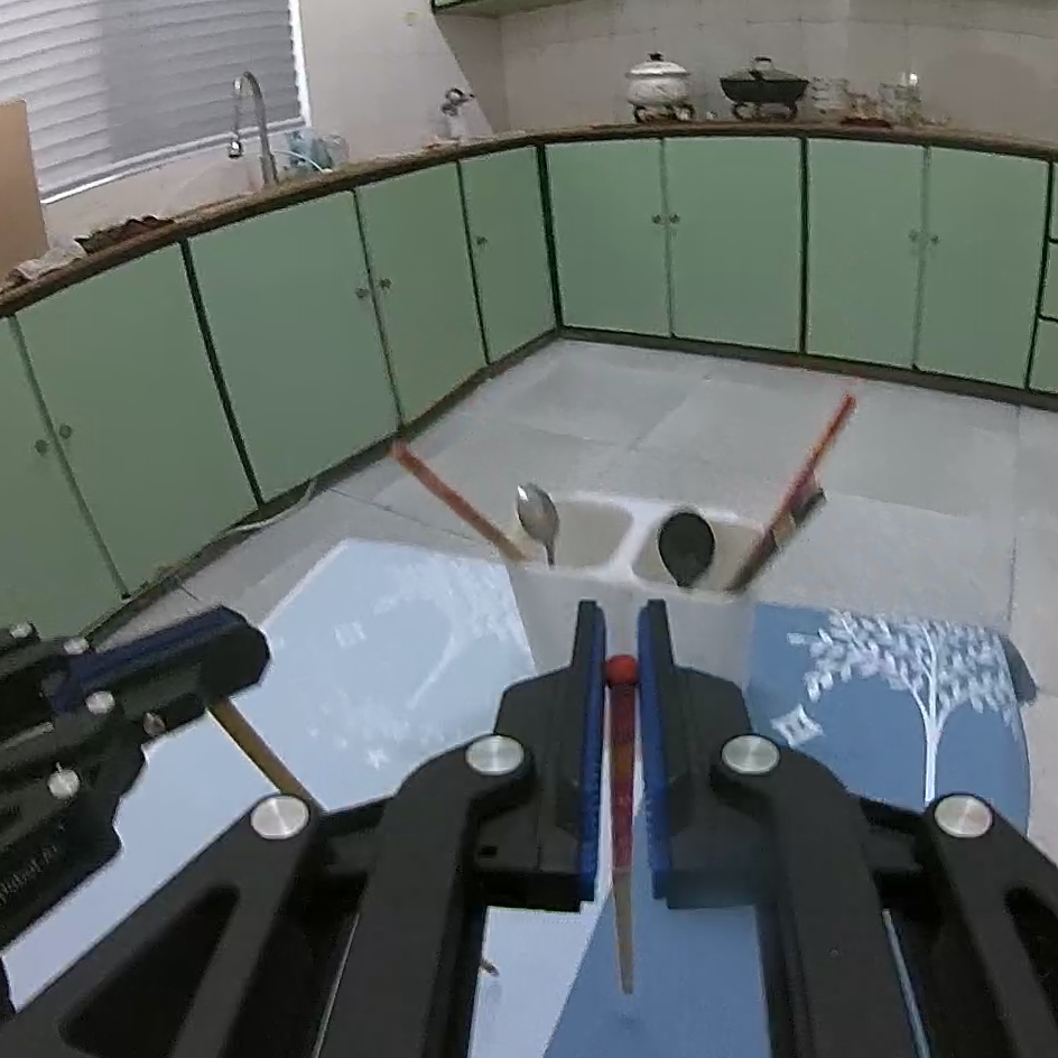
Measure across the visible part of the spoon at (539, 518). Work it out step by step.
Physical span ≈ 4.3 cm
Edge pixels: (520, 485), (555, 544)
Apparent span = sqrt((555 - 520)^2 + (544 - 485)^2) = 69 px
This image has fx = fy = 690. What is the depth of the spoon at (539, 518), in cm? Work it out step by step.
Depth = focal length * physical span / apparent span = 690 * 4.3 / 69 = 43.0 cm
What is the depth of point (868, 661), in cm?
44.2
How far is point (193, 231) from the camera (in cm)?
124.6
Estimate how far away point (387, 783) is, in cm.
38.3
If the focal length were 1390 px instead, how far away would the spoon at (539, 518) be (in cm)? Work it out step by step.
Depth = focal length * physical span / apparent span = 1390 * 4.3 / 69 = 86.6 cm
